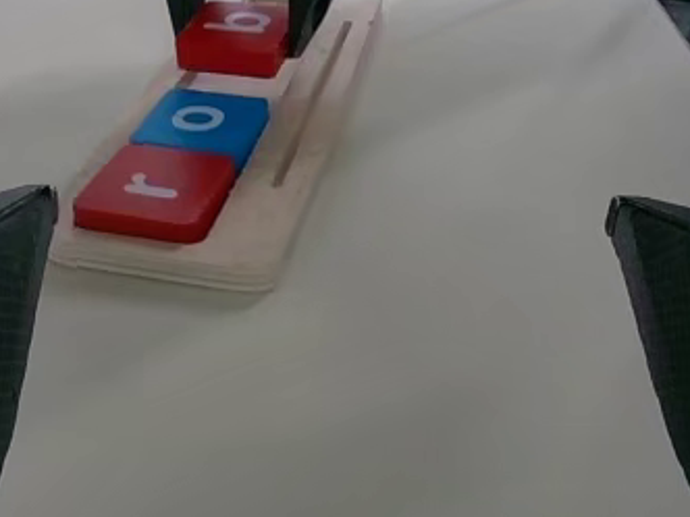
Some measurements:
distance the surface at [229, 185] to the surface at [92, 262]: 3.6 centimeters
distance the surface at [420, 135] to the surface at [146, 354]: 10.4 centimeters
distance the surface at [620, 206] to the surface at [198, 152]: 11.6 centimeters
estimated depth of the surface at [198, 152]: 19.4 centimeters
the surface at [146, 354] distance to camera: 15.8 centimeters
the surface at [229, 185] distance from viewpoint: 18.9 centimeters
